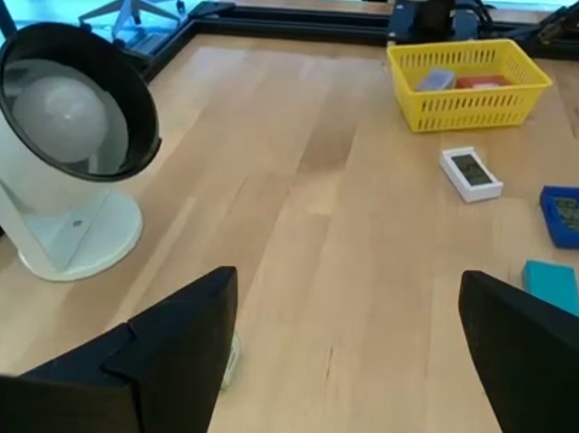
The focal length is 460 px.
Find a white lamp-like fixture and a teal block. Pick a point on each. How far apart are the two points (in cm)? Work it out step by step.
White lamp-like fixture: at (53, 135), depth ≈ 29.5 cm
Teal block: at (549, 279), depth ≈ 33.9 cm
Gap in the image plane ≈ 36.0 cm
Depth gap = 33.9 − 29.5 = 4.4 cm
Total distance = √(gap in the image plane² + depth gap²) = √(36.0² + 4.4²) = 36.3 cm
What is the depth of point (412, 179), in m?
0.452
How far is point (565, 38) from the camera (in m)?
0.629
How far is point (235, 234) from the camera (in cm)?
40.6
